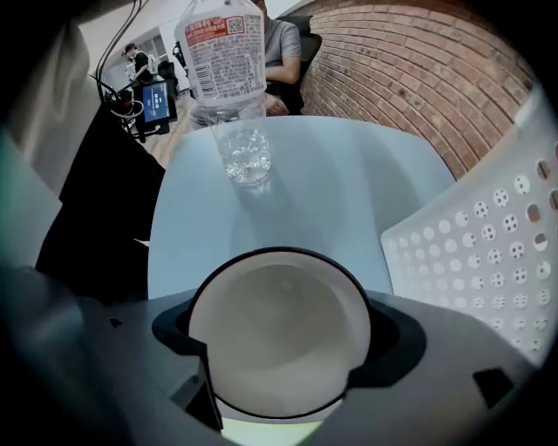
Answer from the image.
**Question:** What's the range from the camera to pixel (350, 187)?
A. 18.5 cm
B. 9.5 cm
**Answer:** A

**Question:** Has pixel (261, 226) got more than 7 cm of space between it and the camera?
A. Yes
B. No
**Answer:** A

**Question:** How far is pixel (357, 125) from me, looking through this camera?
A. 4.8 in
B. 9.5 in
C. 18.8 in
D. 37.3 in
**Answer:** B

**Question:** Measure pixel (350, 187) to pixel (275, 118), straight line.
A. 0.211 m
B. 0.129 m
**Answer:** A

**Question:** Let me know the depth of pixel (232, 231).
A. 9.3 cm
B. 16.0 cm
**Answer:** B

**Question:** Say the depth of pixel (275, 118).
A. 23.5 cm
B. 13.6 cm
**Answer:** A

